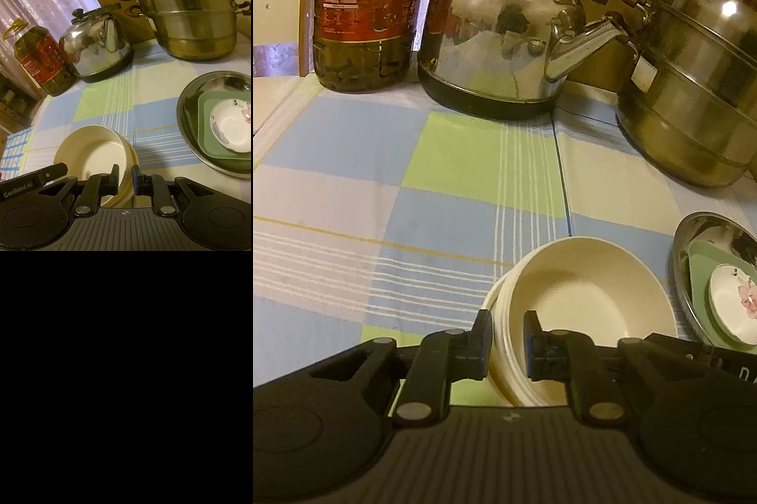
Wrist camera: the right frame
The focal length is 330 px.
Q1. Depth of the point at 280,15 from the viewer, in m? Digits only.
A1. 0.765

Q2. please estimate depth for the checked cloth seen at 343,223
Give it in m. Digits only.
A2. 0.274

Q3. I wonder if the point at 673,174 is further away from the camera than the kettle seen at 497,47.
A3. yes

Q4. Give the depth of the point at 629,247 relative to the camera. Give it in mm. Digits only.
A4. 336

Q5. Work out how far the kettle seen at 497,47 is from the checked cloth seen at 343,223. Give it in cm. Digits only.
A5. 27.3

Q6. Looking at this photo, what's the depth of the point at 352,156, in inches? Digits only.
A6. 12.7

